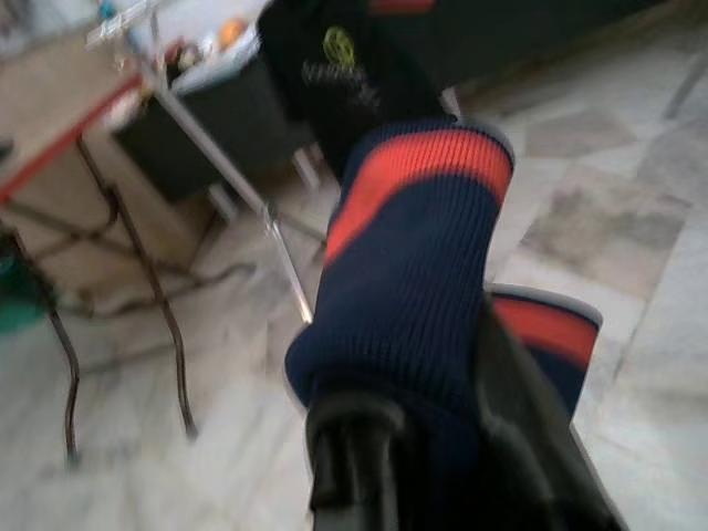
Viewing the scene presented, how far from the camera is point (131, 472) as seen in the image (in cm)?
109.5

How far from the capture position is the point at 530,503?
0.230 ft

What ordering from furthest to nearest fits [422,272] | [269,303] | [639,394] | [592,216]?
[269,303], [592,216], [639,394], [422,272]

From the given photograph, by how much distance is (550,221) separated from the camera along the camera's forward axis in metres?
1.116

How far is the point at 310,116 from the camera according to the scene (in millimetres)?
1004

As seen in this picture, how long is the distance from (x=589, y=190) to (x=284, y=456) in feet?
3.215

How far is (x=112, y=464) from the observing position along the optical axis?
3.767 ft

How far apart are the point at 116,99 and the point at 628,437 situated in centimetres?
110.8

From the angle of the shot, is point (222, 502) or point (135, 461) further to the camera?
point (135, 461)

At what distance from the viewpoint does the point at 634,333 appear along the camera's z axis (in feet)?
2.718

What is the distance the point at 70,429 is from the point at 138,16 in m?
1.074

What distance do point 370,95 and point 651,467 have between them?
2.532 ft

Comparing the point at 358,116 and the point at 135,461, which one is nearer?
the point at 358,116

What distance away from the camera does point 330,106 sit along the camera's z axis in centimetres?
94.0

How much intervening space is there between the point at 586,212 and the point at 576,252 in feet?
0.456

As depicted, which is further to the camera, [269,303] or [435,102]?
[269,303]

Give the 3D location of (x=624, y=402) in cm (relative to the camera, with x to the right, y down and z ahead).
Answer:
(46.0, 24.1, 75.2)

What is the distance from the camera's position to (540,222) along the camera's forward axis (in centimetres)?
112.7

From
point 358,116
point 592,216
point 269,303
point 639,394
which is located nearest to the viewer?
point 639,394

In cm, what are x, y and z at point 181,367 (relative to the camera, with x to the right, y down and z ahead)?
(-44.1, 27.3, 112.9)

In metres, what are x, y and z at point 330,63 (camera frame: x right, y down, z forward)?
(-0.047, -0.379, 0.849)

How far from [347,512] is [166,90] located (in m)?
0.979

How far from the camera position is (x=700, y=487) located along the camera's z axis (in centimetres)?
63.0
